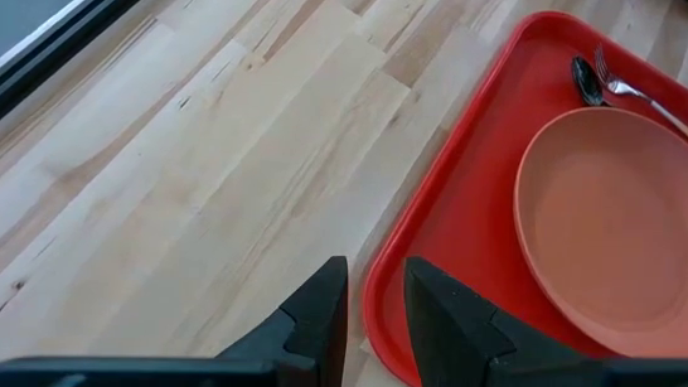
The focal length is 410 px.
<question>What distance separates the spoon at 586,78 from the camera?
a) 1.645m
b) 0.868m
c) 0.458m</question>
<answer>c</answer>
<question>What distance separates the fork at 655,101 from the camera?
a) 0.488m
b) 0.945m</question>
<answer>a</answer>
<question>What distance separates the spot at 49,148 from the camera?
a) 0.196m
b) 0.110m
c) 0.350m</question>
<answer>c</answer>
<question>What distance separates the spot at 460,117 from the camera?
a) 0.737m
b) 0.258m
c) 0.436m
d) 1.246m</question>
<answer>c</answer>
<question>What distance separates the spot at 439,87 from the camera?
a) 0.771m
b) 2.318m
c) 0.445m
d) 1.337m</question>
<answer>c</answer>
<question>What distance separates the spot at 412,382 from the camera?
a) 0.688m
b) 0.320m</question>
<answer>b</answer>
